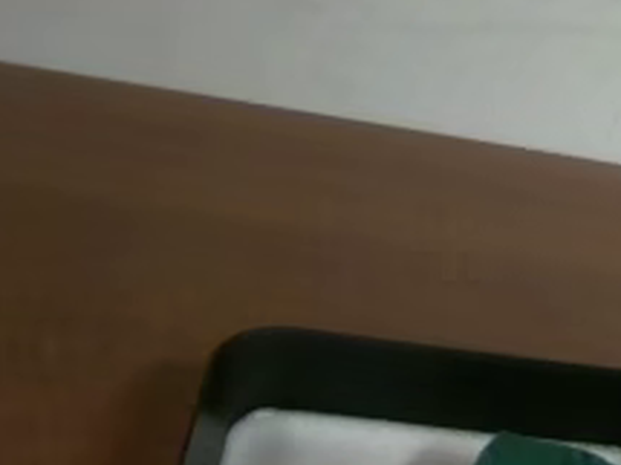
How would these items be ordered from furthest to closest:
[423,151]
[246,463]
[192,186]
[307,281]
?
[423,151], [192,186], [307,281], [246,463]

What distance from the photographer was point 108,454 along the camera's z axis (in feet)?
1.128

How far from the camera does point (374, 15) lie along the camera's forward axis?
1.956ft

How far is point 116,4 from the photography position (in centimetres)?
61.6

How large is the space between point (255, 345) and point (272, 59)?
0.307 m

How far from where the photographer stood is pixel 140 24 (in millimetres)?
620

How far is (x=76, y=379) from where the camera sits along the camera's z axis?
1.243 ft

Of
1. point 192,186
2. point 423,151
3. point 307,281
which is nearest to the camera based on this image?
point 307,281

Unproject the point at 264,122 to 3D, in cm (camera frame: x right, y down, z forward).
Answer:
(-2.6, -6.8, 60.5)

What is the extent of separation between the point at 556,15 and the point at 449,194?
5.47 inches

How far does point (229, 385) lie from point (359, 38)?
12.43 inches

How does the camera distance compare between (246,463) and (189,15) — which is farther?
(189,15)

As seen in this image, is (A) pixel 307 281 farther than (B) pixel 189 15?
No

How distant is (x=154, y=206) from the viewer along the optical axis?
1.640 ft

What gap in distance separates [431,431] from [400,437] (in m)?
0.014

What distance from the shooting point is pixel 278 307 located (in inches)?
16.99

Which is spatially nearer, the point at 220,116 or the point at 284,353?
the point at 284,353

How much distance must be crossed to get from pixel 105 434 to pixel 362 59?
1.098 feet

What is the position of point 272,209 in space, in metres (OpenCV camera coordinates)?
(-0.018, -0.012, 0.513)

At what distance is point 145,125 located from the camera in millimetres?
585

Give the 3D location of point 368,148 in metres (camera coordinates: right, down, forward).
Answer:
(0.038, -0.052, 0.594)

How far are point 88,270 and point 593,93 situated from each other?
0.341 m

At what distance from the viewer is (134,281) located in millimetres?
440
